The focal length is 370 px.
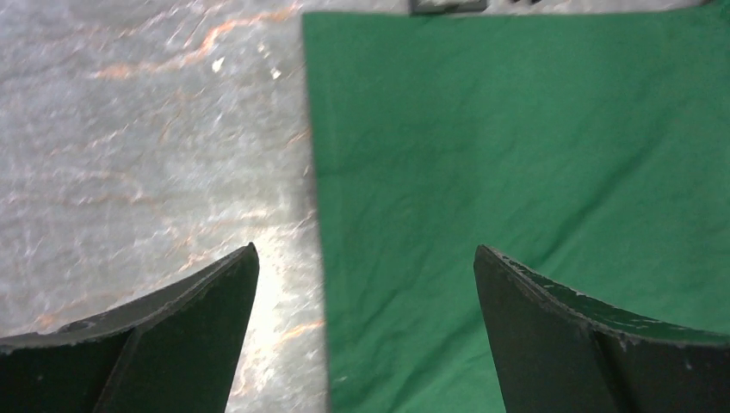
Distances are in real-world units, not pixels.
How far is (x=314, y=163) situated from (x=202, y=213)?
0.336ft

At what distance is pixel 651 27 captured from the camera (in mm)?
357

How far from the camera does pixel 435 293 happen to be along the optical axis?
0.34 meters

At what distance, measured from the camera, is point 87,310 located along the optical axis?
302mm

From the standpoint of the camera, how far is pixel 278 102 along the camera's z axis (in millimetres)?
315

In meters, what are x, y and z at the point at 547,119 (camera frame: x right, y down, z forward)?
(0.165, -0.083, 0.346)

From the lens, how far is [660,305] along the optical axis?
370 mm

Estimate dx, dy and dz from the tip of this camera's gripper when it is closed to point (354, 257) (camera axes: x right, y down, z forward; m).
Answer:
(-0.013, 0.025, 0.178)

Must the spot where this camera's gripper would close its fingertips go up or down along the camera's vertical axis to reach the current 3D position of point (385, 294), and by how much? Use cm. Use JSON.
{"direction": "down", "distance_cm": 5.9}

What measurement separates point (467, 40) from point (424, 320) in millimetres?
255

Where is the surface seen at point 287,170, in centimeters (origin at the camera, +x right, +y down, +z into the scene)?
(-7.2, -3.2, 31.9)

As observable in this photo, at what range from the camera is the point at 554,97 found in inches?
13.63

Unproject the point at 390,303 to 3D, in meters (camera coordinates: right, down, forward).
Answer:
(0.017, 0.085, 0.333)

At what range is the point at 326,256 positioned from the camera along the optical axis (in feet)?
1.06

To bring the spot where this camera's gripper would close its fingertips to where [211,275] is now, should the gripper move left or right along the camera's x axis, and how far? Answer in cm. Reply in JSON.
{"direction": "left", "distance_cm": 4.4}

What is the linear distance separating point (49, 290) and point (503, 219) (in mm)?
389

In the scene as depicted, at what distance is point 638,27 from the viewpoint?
13.97 inches

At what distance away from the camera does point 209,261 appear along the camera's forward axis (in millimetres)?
313

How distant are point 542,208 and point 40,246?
43.1cm

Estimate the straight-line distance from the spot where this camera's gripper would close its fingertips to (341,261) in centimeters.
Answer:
18.0

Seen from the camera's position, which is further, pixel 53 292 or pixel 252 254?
pixel 53 292

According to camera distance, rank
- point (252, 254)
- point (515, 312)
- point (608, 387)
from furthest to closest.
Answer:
point (252, 254) → point (515, 312) → point (608, 387)

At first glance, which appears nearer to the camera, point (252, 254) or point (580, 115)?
point (252, 254)

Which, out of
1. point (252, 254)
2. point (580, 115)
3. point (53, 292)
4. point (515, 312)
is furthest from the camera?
point (580, 115)

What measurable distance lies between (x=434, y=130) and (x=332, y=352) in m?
0.22

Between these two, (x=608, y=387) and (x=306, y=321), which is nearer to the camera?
(x=608, y=387)

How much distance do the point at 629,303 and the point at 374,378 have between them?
261 mm
